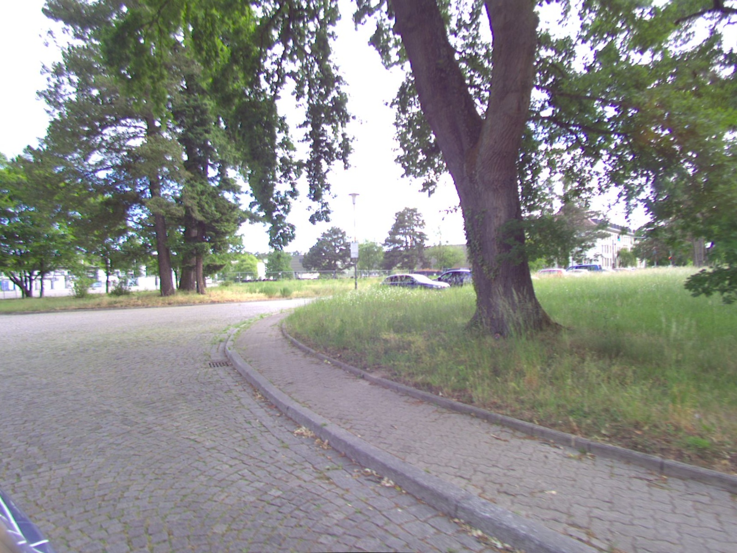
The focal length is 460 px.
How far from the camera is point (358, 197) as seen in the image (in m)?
23.1

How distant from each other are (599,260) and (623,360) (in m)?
2.42

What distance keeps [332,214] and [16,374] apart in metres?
7.71

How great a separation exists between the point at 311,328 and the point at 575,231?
6232 millimetres

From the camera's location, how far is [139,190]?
79.0 feet

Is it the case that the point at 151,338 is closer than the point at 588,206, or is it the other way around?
the point at 588,206

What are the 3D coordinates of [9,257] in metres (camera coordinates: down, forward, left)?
(-1.62, 40.94, 32.16)

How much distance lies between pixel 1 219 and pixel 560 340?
4163 centimetres

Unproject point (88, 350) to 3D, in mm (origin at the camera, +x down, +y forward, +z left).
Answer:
(1608, 10192, 6242)

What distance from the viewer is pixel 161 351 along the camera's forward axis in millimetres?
10345

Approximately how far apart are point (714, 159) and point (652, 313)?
609cm

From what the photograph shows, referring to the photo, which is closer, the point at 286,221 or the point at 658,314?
the point at 658,314

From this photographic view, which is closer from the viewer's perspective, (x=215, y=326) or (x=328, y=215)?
(x=328, y=215)

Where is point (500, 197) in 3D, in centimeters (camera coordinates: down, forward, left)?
(-130, 779, -223)

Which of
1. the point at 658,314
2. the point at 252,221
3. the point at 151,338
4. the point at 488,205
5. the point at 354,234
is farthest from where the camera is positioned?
the point at 252,221

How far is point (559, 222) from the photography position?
707cm

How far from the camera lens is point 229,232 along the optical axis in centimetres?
2870

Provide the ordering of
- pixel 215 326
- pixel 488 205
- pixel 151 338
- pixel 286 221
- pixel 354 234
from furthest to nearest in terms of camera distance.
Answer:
pixel 354 234 > pixel 215 326 > pixel 286 221 > pixel 151 338 > pixel 488 205

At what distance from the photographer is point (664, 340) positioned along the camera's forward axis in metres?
8.16

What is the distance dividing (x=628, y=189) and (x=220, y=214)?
2400 centimetres

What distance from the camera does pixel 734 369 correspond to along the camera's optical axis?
19.0 feet

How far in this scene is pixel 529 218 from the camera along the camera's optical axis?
25.5 ft

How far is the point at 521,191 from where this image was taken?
803 centimetres
